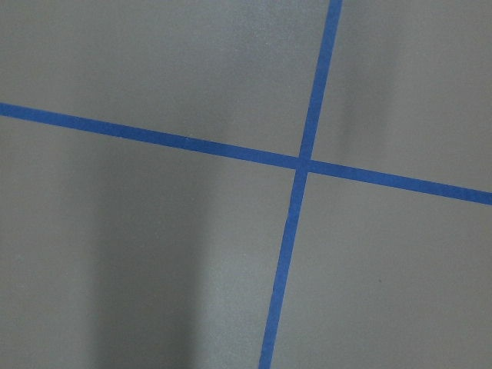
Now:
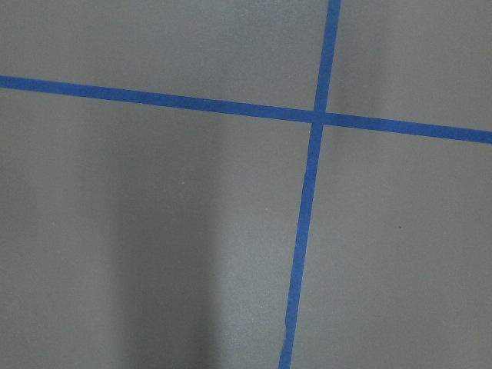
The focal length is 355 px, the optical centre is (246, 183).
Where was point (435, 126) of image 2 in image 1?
[420, 180]
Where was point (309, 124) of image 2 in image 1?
[293, 171]
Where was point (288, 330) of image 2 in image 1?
out of view
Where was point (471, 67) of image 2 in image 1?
[460, 123]
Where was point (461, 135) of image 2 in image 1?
[446, 191]
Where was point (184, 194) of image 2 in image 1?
[159, 234]
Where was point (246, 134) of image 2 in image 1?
[228, 176]
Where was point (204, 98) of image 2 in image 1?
[187, 137]
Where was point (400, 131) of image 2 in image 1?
[385, 183]
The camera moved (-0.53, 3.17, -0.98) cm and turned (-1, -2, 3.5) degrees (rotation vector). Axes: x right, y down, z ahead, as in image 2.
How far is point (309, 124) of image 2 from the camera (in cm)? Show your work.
In image 1: (293, 171)
Lens distortion: small
Without the rotation = (293, 171) rotated by (1, 2, -3.5) degrees = (305, 161)
Parallax in y = 161 - 124 = 37 px
Pixels from centre = 161 - 183 = -22 px
Depth = (focal length * move down - pixels from centre * move ahead) / parallax = (355 * 3.17 - (-22) * (-0.98)) / 37 = (1125.35 - 21.56) / 37 = 1103.79 / 37 = 29.8 cm
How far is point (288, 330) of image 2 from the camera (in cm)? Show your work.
In image 1: out of view, so can't triangulate
Estimated depth ~ 31.7 cm
